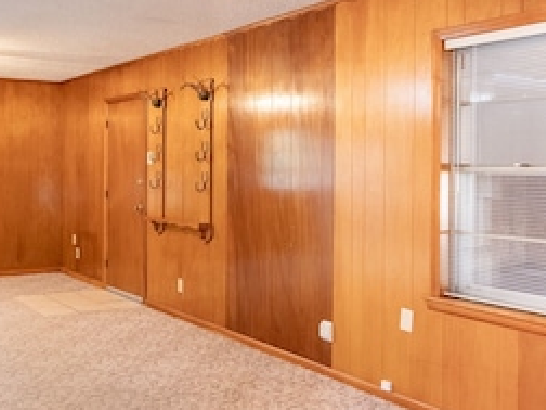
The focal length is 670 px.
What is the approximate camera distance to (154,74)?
6.33 metres

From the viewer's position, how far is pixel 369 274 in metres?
4.24

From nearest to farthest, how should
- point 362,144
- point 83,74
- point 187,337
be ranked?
1. point 362,144
2. point 187,337
3. point 83,74

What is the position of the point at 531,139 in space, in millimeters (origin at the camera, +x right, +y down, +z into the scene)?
(1250, -328, 3554)

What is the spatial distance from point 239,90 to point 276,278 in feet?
5.00

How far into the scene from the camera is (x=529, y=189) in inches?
141

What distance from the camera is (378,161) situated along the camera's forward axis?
164 inches

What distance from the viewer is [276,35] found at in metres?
4.92

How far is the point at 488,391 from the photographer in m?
3.62

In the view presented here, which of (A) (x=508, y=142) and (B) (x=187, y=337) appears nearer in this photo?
(A) (x=508, y=142)

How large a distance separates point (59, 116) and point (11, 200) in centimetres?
123

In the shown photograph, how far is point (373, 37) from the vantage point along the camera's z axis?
417 centimetres

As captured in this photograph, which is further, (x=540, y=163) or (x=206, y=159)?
(x=206, y=159)

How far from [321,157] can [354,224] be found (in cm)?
53

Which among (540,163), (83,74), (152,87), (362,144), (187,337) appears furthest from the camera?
(83,74)

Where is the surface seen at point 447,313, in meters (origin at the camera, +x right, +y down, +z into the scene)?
(0.91, 0.58, 3.81)

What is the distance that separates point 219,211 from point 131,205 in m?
1.64

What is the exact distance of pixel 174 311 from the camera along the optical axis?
605 centimetres

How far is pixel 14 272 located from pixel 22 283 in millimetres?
573

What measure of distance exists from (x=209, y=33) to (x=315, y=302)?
7.66 ft

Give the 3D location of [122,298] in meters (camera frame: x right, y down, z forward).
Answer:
(-1.57, 0.96, 6.74)

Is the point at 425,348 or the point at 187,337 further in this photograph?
the point at 187,337

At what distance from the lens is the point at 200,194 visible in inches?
227
